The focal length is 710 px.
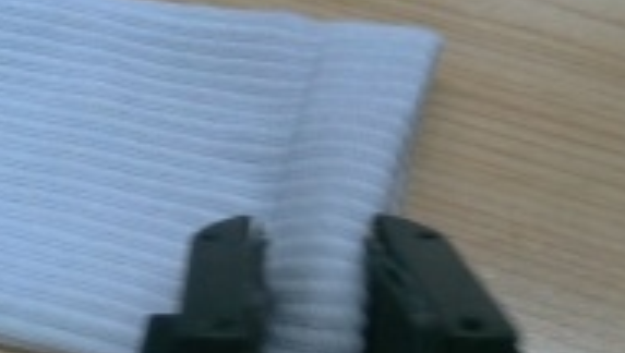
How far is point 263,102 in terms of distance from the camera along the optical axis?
5.31 inches

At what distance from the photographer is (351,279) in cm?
9.4

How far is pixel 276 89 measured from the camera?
13.6 cm

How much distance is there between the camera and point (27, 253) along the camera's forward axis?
11.9 cm

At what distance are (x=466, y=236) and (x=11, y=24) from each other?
0.325 ft

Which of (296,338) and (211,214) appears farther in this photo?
(211,214)

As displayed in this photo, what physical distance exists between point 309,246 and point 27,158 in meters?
0.063

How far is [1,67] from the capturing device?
138 mm

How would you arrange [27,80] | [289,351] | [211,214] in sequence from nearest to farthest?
[289,351] → [211,214] → [27,80]

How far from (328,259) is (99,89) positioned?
66mm

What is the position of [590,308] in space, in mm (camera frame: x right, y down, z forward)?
(45, 22, 120)

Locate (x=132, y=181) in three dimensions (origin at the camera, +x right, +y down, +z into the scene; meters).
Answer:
(-0.033, 0.001, 0.127)

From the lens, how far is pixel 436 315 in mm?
75

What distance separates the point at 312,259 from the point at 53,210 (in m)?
0.055

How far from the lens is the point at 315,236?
0.097 m

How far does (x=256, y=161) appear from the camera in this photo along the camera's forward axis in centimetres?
12.2

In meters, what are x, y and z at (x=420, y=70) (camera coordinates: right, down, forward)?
(0.019, -0.019, 0.132)

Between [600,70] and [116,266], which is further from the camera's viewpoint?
[600,70]

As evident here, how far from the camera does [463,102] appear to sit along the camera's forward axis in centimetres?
13.7

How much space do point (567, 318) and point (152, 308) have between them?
6.7 centimetres

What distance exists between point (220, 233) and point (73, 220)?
0.041 m

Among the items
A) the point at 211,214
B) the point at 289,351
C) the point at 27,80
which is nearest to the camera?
the point at 289,351
